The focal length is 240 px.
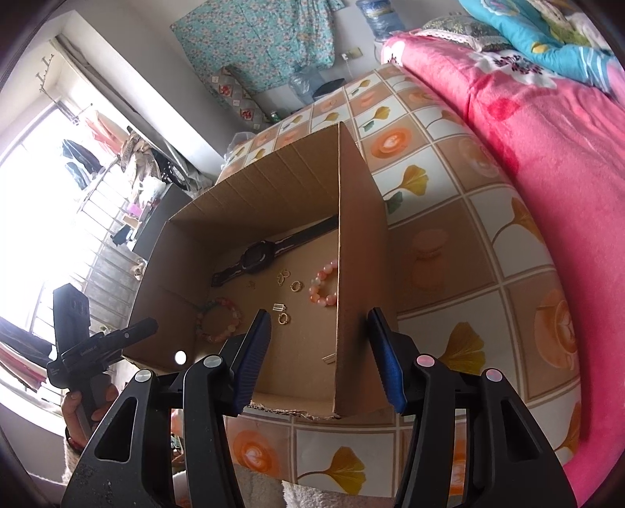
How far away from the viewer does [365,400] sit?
0.110 m

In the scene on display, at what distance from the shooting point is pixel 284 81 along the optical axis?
65.14 inches

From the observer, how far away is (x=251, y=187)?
27.1 cm

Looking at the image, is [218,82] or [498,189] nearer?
[498,189]

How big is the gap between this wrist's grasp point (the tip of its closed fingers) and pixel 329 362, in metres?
0.096

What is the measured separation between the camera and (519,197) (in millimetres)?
174

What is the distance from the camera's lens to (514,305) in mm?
136

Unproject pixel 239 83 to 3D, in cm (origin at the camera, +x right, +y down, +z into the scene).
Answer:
(-69.8, -152.6, 160.9)

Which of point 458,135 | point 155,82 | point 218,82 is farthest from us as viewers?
point 218,82

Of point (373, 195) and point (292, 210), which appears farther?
point (292, 210)

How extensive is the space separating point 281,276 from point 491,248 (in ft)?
0.757

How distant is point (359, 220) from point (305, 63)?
208.1cm

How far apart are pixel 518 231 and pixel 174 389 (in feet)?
0.833

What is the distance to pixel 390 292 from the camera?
0.192 m

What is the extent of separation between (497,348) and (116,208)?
2999 mm

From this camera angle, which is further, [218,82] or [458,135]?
[218,82]

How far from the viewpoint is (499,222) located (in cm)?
16.9

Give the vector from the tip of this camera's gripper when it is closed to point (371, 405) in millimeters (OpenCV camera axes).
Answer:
(29, 48, -13)

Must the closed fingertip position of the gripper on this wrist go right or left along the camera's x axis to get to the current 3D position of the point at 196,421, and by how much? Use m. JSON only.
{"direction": "left", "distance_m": 0.035}

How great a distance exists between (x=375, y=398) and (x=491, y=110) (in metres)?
0.358

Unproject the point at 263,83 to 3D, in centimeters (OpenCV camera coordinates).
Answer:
(-49.1, -152.3, 165.2)

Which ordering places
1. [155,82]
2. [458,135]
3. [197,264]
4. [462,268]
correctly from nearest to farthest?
[462,268]
[458,135]
[197,264]
[155,82]

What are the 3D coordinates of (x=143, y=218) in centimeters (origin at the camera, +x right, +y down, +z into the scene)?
(-122.4, -27.3, 133.3)

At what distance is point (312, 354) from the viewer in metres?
0.218

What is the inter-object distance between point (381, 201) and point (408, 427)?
22.0cm

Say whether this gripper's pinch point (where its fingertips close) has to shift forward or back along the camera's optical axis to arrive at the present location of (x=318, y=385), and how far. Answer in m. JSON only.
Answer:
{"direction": "forward", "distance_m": 0.069}

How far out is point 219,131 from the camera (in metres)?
1.686
